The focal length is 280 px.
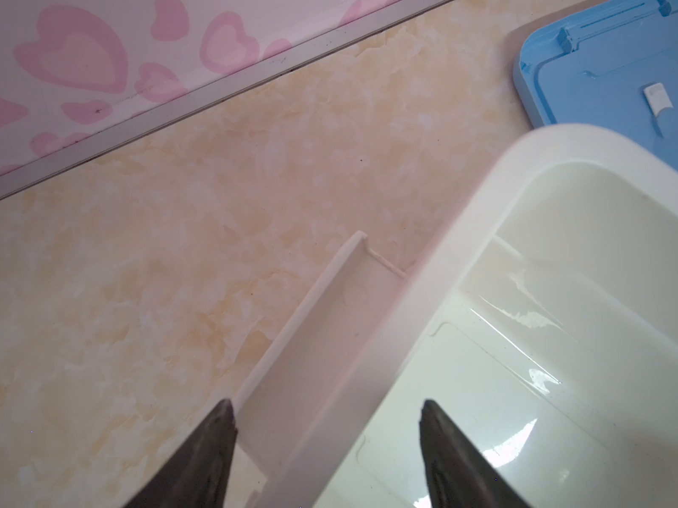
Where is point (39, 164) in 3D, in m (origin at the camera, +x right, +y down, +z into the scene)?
(-0.300, -0.084, 0.269)

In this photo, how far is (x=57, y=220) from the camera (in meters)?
0.255

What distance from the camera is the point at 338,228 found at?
0.871 feet

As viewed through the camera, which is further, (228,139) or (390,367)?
(228,139)

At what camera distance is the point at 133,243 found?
25.6 cm

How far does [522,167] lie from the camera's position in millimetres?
94

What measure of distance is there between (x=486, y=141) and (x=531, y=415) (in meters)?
0.230

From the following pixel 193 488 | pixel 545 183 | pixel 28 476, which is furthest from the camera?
pixel 28 476

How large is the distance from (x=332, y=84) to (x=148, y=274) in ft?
0.806

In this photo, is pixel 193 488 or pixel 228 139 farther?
pixel 228 139

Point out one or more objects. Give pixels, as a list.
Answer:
- handle (316, 335)

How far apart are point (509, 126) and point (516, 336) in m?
0.186

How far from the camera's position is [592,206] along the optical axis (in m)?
0.112

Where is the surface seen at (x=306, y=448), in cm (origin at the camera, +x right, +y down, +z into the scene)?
(-0.9, 5.1, 7.9)

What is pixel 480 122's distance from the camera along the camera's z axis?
0.935ft

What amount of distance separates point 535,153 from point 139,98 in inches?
13.31

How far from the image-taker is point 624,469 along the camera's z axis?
241mm

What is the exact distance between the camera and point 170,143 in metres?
0.270
